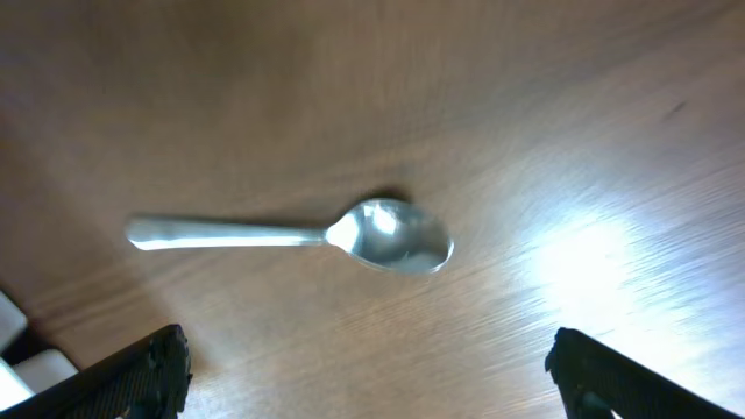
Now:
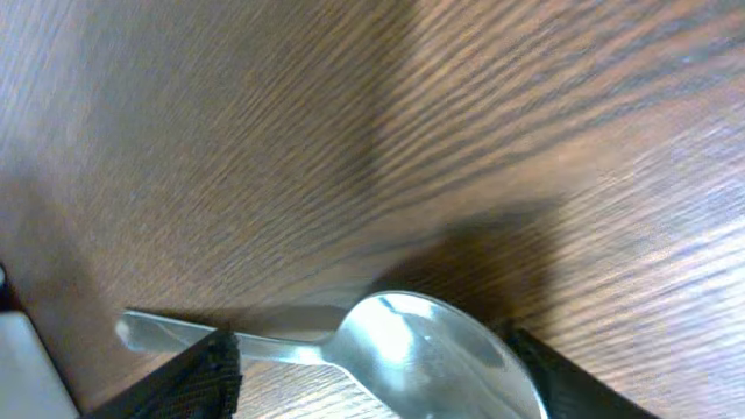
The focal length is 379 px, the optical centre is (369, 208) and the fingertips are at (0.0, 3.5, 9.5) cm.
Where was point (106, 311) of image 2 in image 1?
[91, 221]
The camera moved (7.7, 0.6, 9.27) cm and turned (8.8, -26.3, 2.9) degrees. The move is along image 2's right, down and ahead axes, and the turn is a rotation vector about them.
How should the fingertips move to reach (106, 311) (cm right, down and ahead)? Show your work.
Same point in image 1: (91, 221)
Lens distortion: small
Corrected for the turn = (91, 221) rotated by (-8.8, 26.3, -2.9) degrees = (302, 281)
Disparity in x = 302 - 106 = 196 px
Pixels from centre = 302 - 369 = -67 px
Depth = (focal length * move right - pixels from centre * move ahead) / disparity = (379 * 7.7 - (-67) * 9.27) / 196 = (2918.3 - (-621.09)) / 196 = 3539.39 / 196 = 18.1 cm
Right of the camera ~ -12.7 cm
Down from the camera ~ 5.0 cm
From the fingertips = (right, down, depth) - fingertips = (-12.7, 5.0, 18.1) - (0.0, 3.5, 9.5) = (-12.7, 1.5, 8.6) cm
Is that point where the fingertips would close? no
